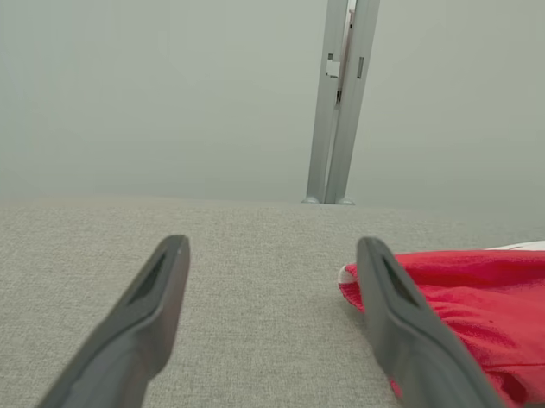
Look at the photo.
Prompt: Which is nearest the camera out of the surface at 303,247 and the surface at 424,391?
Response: the surface at 424,391

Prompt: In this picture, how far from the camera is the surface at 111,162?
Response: 0.781 m

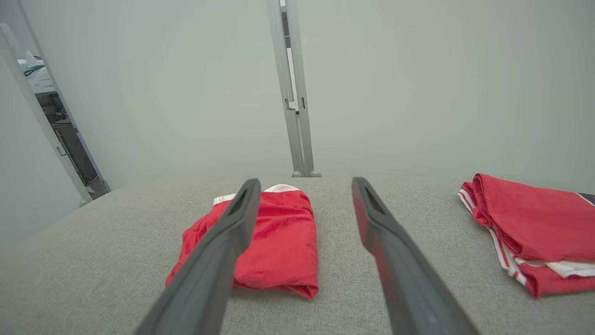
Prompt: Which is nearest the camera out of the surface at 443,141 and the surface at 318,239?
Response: the surface at 318,239

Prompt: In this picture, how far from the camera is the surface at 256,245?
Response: 0.266 m

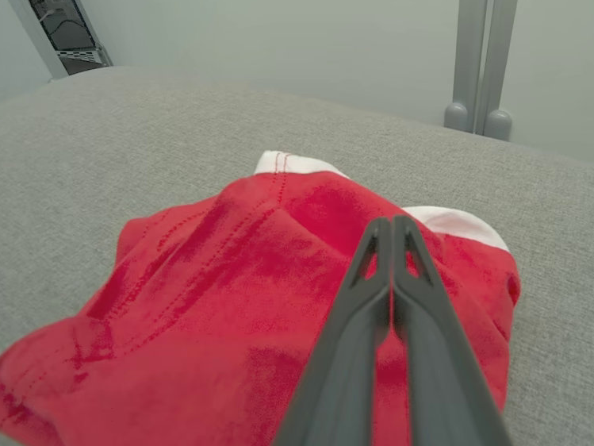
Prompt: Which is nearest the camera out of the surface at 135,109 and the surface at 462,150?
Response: the surface at 462,150

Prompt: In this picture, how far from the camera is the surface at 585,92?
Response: 0.458 m

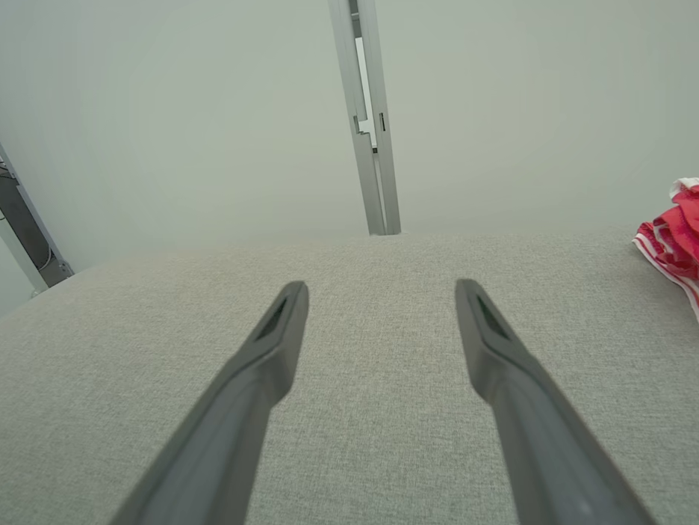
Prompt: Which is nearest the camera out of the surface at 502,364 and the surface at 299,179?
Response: the surface at 502,364

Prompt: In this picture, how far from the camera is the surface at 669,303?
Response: 0.287 m

